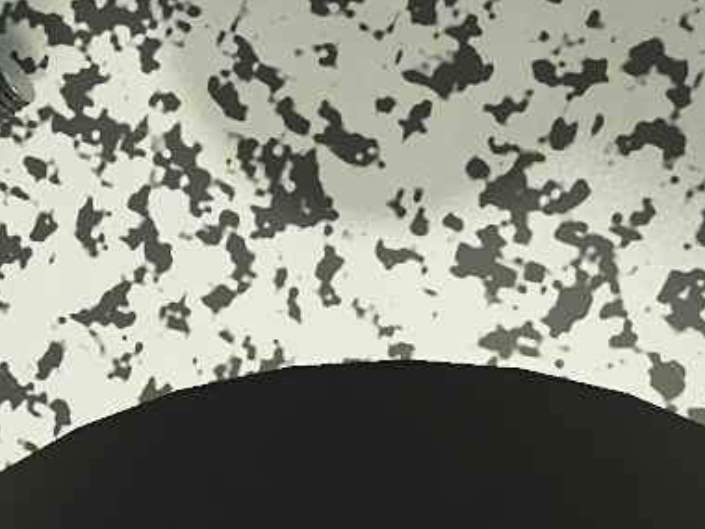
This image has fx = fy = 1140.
- Check if the spot at pixel <186, 489> is closer to camera than the spot at pixel <704, 359>.
- Yes
- What depth does the camera see the spot at pixel <162, 292> at? In inches, please.
- 9 inches
- How far from the camera would you say the spot at pixel <537, 60> is? In inches, please.
- 9 inches
- Give the depth of the spot at pixel <602, 179> relative to the camera. In inches, please.
- 9 inches
